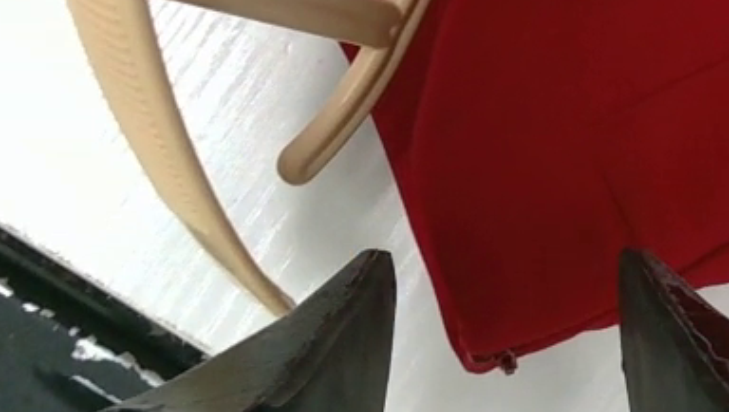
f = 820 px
Question: camera to point 726,266 distance pls
Answer in cm. Leave out the unit.
Answer: 19

Question: How far does the camera sit from point 352,4? Answer in cm. Leave out the unit.
Answer: 15

Question: depth of point 205,150
Answer in cm. Leave out the unit.
Answer: 20

Question: Looking at this photo, what's the depth of point 63,255? Answer in cm. Leave out the unit.
Answer: 20

Question: please estimate depth for point 141,323
Answer in cm. Leave out the unit.
Answer: 20

Question: What's the distance from my viewpoint to point 538,289? Answer in cm. Leave out the unit.
Answer: 19

Question: Given 50 cm, is point 515,392 nearer the camera than that? Yes or no?
Answer: Yes

